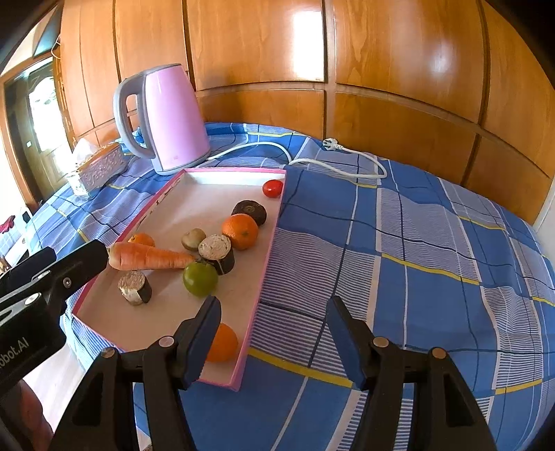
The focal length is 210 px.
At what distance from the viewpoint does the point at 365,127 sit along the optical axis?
0.404 metres

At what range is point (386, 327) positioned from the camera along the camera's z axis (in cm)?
16.3

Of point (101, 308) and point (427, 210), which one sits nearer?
point (101, 308)

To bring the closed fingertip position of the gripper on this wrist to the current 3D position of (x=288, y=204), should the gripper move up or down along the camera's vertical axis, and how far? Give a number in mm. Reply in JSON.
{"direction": "up", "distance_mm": 90}

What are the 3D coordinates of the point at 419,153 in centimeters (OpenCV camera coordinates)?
(34.8, -20.8, 38.3)

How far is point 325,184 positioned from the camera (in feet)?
1.063

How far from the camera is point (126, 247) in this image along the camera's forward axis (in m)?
0.176

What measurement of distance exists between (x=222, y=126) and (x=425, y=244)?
535 millimetres

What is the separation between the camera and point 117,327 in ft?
0.529

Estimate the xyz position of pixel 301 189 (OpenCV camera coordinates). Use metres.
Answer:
(0.045, -0.082, 0.322)

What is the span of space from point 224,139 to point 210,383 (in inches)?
21.69

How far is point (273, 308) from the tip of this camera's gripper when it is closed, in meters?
0.060

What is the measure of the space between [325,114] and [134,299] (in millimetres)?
505

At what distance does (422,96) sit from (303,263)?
1.478 ft

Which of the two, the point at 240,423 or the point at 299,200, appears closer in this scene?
the point at 240,423

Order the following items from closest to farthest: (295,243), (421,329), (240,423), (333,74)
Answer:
(240,423) < (421,329) < (295,243) < (333,74)

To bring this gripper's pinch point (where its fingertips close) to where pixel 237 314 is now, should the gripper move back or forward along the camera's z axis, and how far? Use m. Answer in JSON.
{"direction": "forward", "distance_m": 0.050}

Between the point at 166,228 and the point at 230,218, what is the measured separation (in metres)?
0.110

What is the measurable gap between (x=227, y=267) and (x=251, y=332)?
78mm

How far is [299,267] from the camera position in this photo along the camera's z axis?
0.220 meters

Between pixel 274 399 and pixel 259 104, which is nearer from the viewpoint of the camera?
pixel 274 399

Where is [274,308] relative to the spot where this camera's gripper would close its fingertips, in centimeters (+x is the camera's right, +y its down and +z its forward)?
(0.2, 2.3, 5.6)

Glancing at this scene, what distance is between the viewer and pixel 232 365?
14.5 cm

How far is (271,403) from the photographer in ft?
0.408

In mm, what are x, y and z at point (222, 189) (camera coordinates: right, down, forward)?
(-79, -84, 329)

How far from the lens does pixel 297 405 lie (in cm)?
12.2

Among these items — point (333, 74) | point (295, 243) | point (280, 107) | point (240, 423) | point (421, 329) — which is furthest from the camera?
point (280, 107)
